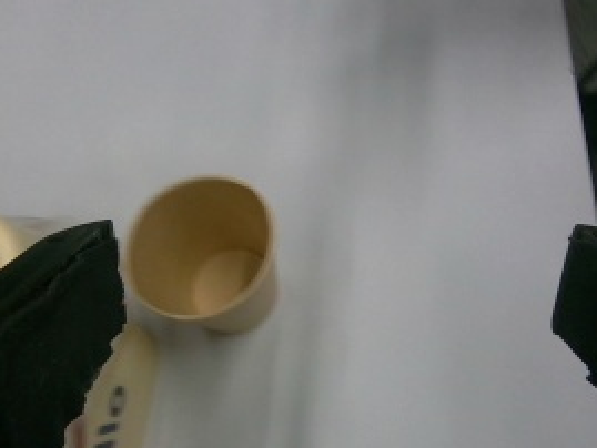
Prompt: Would you say the point at (207, 382) is behind the point at (396, 47), depth-wise, from the camera's view?
Response: Nope

Prompt: By how much does the camera's distance to the point at (69, 58) exceed its distance to the point at (478, 364) in cm?
Response: 12.6 cm

Prompt: What's the range from the camera to the cup seen at (203, 253) in cm?
Response: 30.0 cm

Prompt: Is the gap between the camera and the point at (45, 218) smaller than 50 cm?
Response: Yep

Prompt: Is the gap between the camera and the point at (23, 211) smaller than 20 cm?
Response: Nope

Prompt: How far from the camera would you say the point at (367, 211) is in cm?
Response: 31.4 cm

Prompt: In three-dimensional space, how far apart are the point at (396, 47) and the cup seen at (203, 253) in cm?
Response: 21.3 cm

Prompt: Please give distance of the point at (478, 364) from the point at (23, 211). Answer in cm.
Response: 31.9 cm

